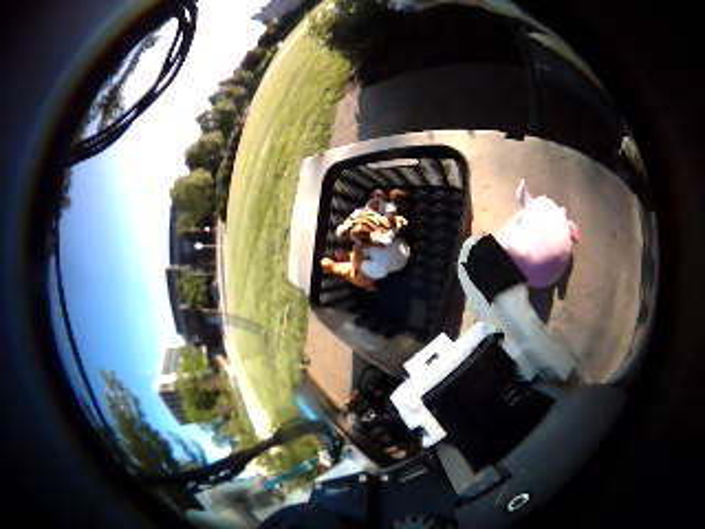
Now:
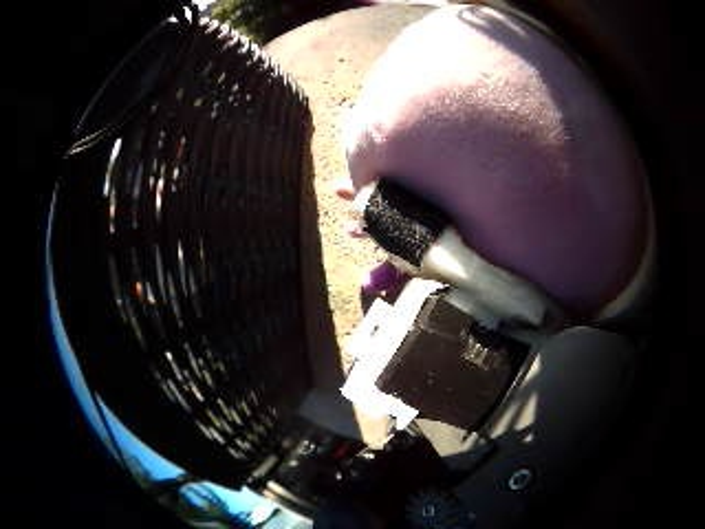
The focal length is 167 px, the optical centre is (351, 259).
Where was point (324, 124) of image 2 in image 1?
[477, 217]
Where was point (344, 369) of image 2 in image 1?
[462, 316]
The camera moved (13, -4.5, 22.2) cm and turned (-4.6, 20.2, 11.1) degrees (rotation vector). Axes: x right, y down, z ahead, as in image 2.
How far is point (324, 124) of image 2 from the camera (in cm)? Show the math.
Match in image 1: (477, 217)
Lens distortion: too large to triangulate
Estimated depth ≈ 9.2 cm
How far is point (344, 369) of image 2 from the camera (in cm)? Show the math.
Match in image 1: (462, 316)
Lens distortion: too large to triangulate
Estimated depth ≈ 13.3 cm
